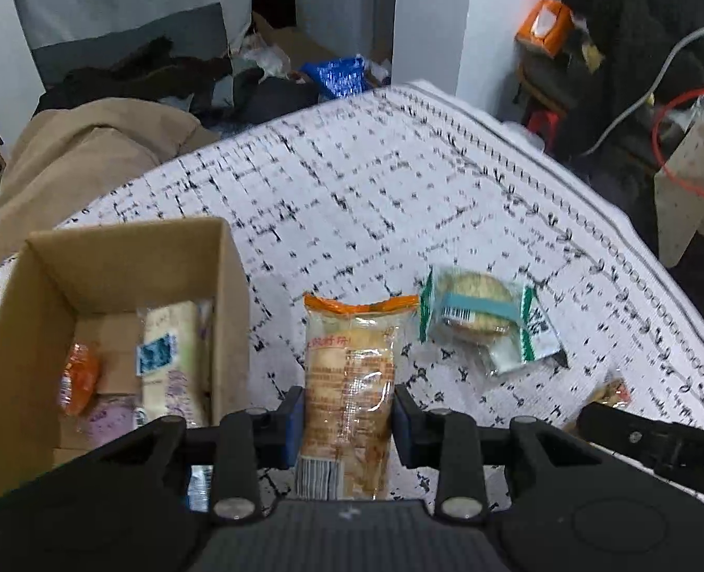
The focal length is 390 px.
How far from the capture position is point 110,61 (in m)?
1.19

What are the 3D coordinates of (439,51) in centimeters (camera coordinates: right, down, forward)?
(19.7, -52.8, 74.1)

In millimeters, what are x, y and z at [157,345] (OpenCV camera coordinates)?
(-129, 39, 232)

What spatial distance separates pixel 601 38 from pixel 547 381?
685 millimetres

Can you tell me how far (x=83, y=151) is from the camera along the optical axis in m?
0.52

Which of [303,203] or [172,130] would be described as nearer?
[303,203]

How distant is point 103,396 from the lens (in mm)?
233

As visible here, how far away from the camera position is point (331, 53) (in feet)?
4.10

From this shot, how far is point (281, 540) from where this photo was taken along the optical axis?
0.163 ft

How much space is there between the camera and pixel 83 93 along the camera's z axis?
102.3cm

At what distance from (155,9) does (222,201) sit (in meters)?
1.61

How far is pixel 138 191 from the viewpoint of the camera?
0.37 m

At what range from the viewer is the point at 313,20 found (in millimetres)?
1239

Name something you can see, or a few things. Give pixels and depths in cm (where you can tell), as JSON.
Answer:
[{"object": "clear biscuit pack", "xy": [348, 387]}, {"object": "orange packet", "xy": [79, 379], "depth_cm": 21.1}, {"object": "pale wrapped block", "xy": [170, 356], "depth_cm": 22.2}, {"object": "patterned tablecloth", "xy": [405, 173], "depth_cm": 37.3}]

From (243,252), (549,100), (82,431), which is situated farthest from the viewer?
(549,100)

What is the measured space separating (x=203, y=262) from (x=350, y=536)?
222 mm

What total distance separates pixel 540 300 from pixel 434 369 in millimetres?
113

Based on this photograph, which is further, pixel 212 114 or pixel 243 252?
pixel 212 114
